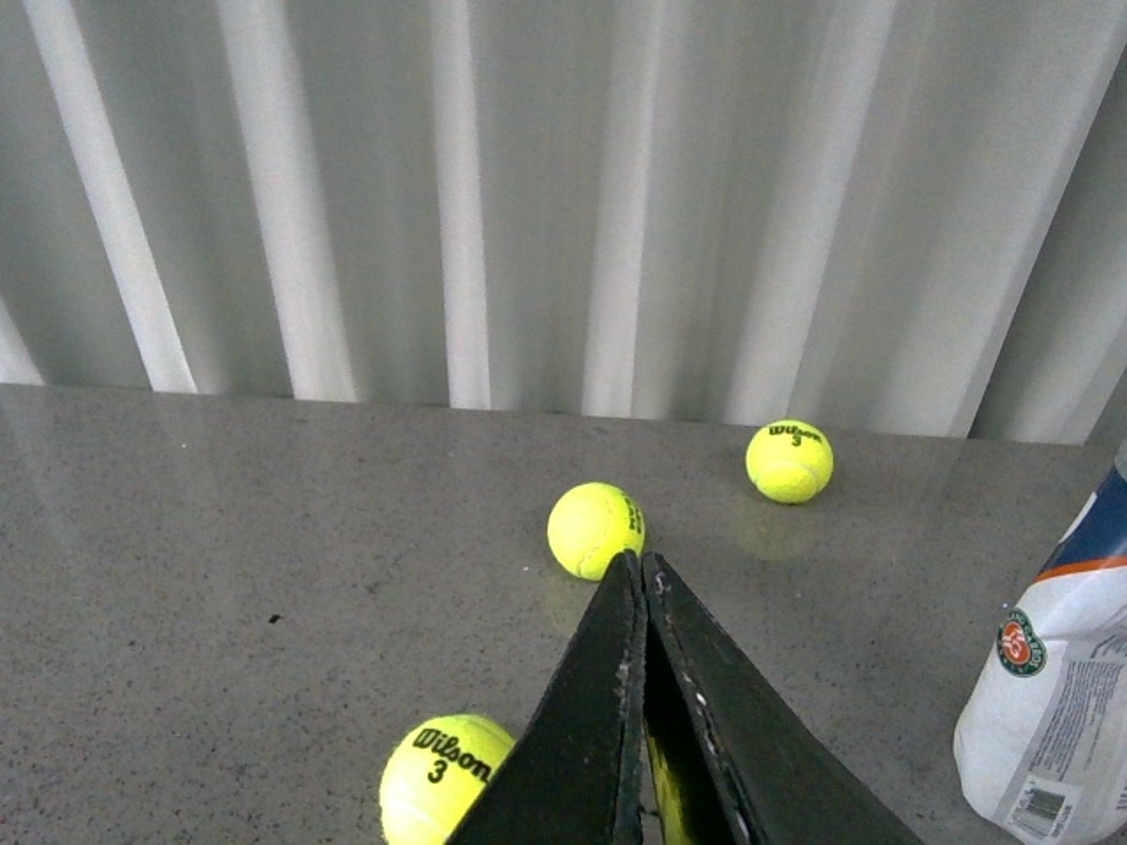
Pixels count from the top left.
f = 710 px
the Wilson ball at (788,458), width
about 67 mm

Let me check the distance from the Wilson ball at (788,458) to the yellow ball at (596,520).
about 184 mm

